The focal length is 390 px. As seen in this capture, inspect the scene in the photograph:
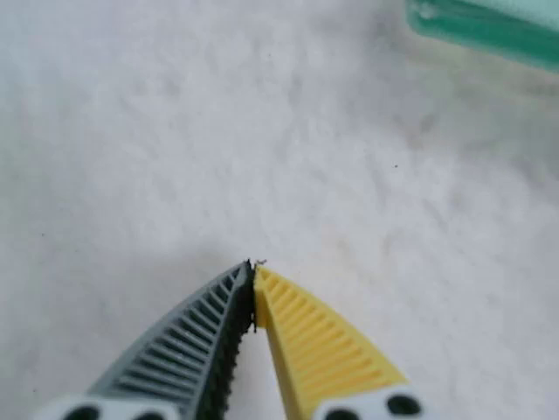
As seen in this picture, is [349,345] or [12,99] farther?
[12,99]

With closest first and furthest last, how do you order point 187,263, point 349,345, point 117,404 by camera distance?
point 117,404 → point 349,345 → point 187,263

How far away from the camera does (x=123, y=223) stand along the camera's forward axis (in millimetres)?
156

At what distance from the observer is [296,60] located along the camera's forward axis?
0.518ft

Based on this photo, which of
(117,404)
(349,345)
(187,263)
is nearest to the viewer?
(117,404)

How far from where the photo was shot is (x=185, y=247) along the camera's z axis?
0.152 metres

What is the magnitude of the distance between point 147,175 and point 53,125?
0.048 meters

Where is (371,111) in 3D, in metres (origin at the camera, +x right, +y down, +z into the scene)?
(0.035, -0.038, 0.151)

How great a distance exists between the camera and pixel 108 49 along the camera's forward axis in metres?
0.168

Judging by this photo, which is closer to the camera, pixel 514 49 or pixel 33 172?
pixel 514 49

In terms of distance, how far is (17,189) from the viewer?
6.44 inches

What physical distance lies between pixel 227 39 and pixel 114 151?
0.065 metres

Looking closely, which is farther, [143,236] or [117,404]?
[143,236]

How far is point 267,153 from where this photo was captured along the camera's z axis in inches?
6.04

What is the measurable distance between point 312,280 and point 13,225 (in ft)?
0.404

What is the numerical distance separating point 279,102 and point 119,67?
0.070 metres

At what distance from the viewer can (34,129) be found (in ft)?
0.547

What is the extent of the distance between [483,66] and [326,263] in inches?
3.74

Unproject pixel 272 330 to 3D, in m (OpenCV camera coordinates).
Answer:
(-0.002, 0.032, 0.106)

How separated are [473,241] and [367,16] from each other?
3.78 inches

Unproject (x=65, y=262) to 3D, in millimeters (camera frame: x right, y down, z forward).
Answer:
(-85, 20, 156)

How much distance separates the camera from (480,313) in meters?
0.137

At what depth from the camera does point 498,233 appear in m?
0.140
